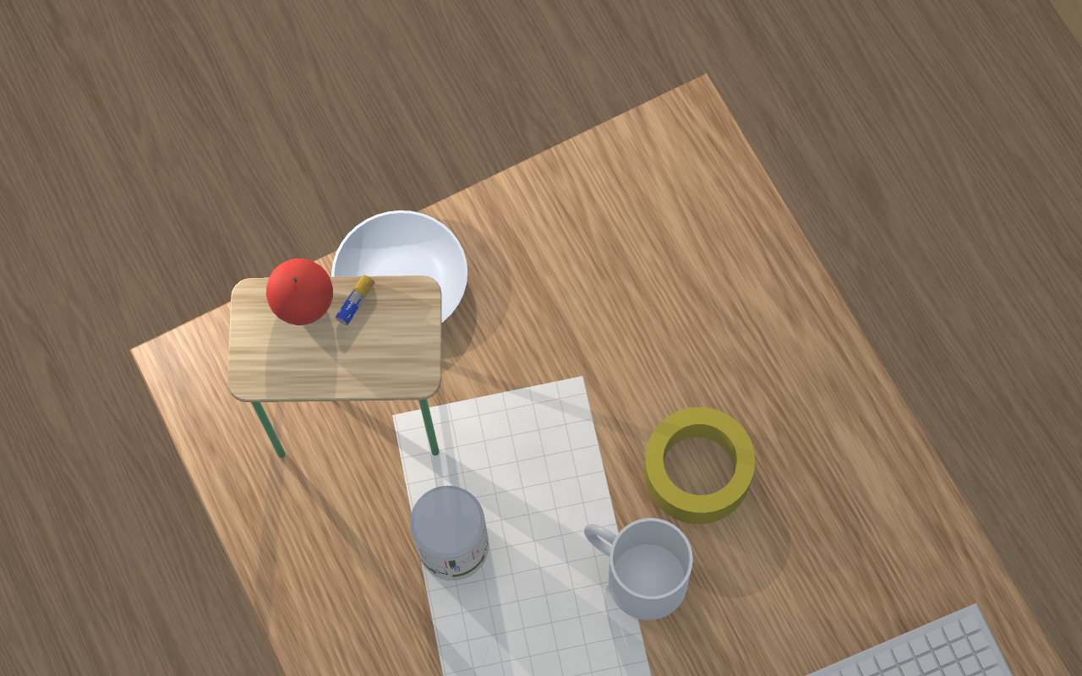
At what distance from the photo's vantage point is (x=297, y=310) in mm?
1940

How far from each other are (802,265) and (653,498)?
31.1 cm

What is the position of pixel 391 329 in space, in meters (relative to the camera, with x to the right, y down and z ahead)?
(-0.143, -0.008, 1.983)

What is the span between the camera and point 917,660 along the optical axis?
2084 mm

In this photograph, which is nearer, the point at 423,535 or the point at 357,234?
the point at 423,535

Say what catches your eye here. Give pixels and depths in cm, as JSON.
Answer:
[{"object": "can", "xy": [450, 532], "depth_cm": 204.0}]

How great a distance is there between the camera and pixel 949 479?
2162mm

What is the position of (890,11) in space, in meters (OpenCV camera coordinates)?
(0.573, -0.536, 3.392)

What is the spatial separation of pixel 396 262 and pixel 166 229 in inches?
44.58

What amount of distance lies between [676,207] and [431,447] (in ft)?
1.264

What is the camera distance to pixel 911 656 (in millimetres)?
2085

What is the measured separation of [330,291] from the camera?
1956 millimetres

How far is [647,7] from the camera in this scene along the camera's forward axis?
3.402m

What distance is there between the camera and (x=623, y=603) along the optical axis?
82.26 inches

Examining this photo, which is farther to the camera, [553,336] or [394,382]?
[553,336]

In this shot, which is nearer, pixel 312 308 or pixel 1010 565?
pixel 312 308

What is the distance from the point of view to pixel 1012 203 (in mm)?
3277

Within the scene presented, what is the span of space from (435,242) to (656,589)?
446 millimetres
